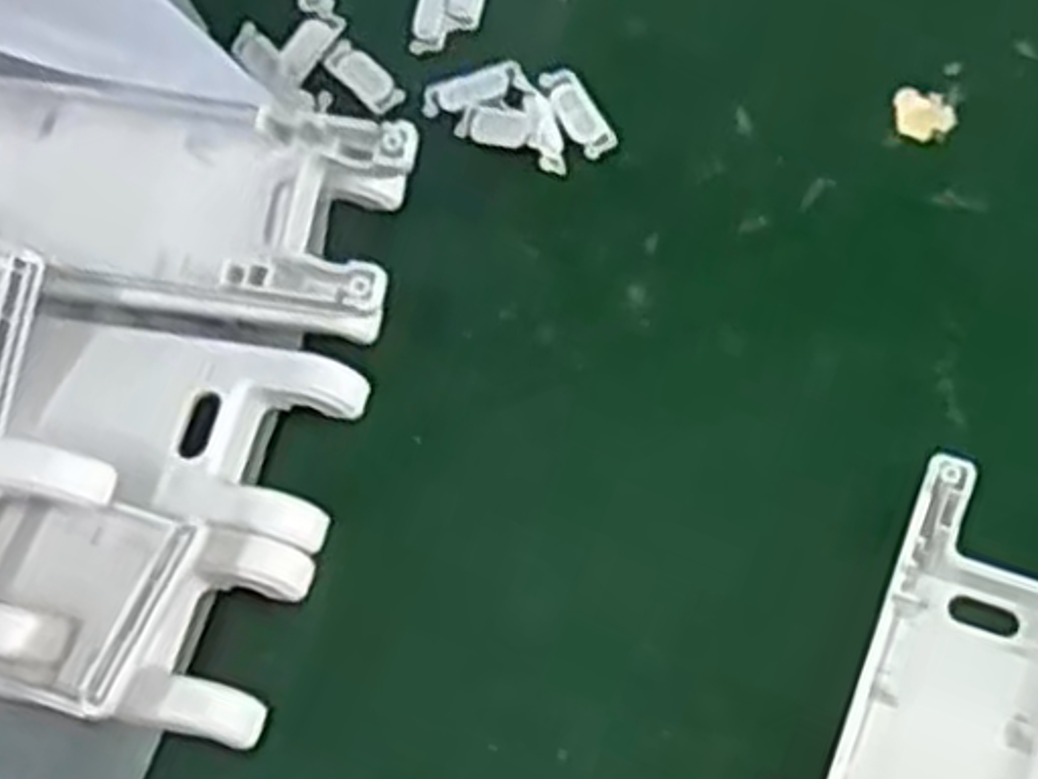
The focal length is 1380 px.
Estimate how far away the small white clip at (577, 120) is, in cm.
30.3
